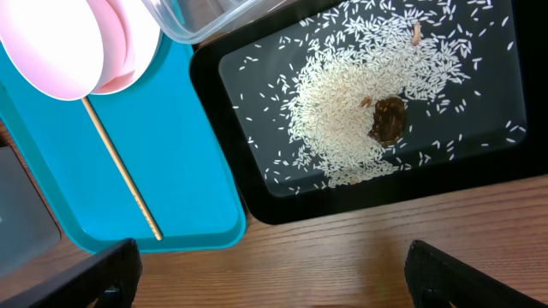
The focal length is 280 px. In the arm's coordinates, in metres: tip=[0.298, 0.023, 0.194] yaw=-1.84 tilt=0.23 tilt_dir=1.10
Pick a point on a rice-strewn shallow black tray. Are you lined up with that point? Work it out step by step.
Rice-strewn shallow black tray: at (496, 154)
Going straight down, the gripper lands at: (318, 115)
Gap right in the image ≈ 0.161 m
Gap up in the image ≈ -0.024 m
Image right, in the arm's axes = (cos(yaw), sin(yaw)) = (cos(-1.84), sin(-1.84)) = (-0.266, -0.964)
Image up, in the arm's axes = (-sin(yaw), cos(yaw)) = (0.964, -0.266)
Move = gap right · image right + gap up · image up = 0.161 · (-0.266, -0.964) + (-0.024) · (0.964, -0.266) = (-0.066, -0.149) m
New position = tip + move = (0.298, 0.023) + (-0.066, -0.149) = (0.232, -0.126) m
Distance to move = √((-0.066)² + (-0.149)²) = 0.163 m
Lined up (within 0.02 m)? 0.163 ≥ 0.02, so no
